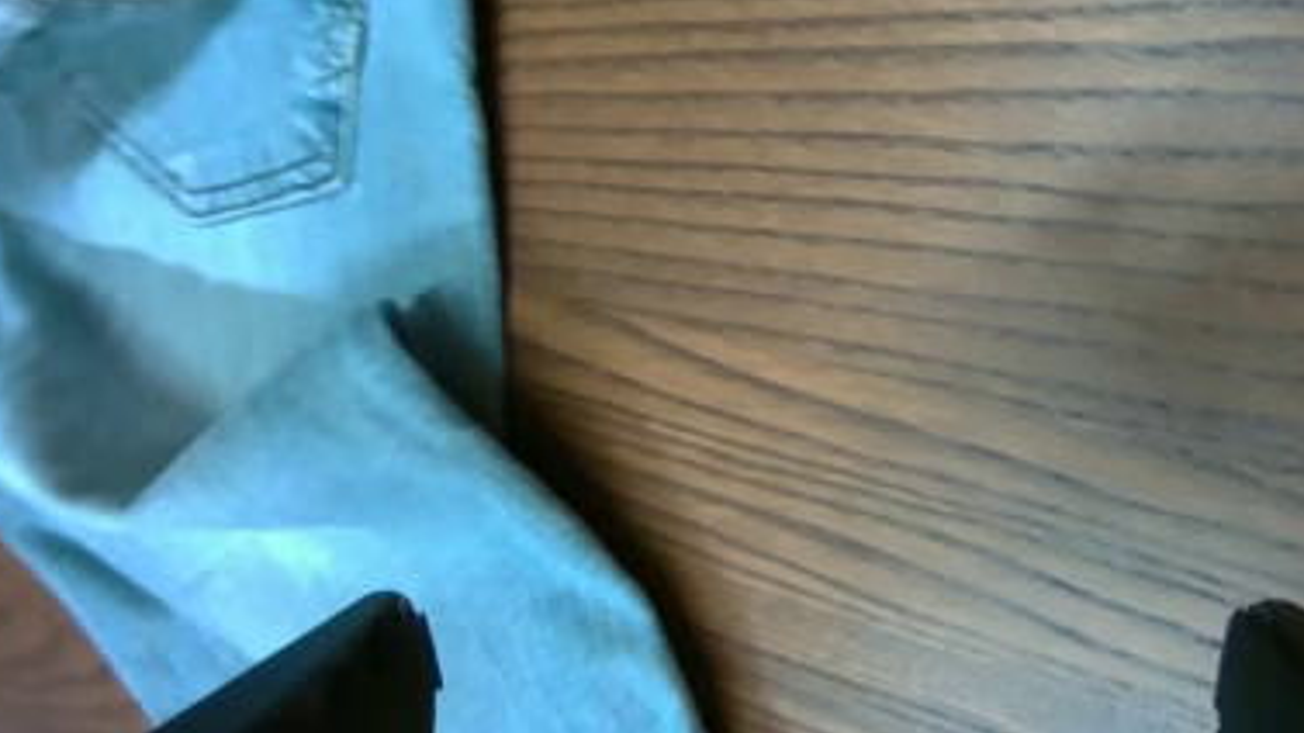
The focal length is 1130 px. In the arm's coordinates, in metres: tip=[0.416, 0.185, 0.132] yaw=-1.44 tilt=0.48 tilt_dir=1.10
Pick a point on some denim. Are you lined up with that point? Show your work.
Denim: pixel (108, 143)
Spot straight below the gripper: (1104, 319)
Offset right in the image ≈ -0.283 m
Offset up in the image ≈ 0.026 m
Image right, in the arm's axes = (cos(yaw), sin(yaw)) = (cos(-1.44), sin(-1.44)) = (0.130, -0.991)
Image up, in the arm's axes = (-sin(yaw), cos(yaw)) = (0.991, 0.130)
Move = offset right × image right + offset up × image up = -0.283 × (0.130, -0.991) + 0.026 × (0.991, 0.130) = (-0.011, 0.284) m
Goal = tip + move = (0.416, 0.185) + (-0.011, 0.284) = (0.405, 0.469) m
Length of the move = √((-0.011)² + 0.284²) = 0.284 m
Lined up (within 0.02 m)? 0.284 ≥ 0.02, so no
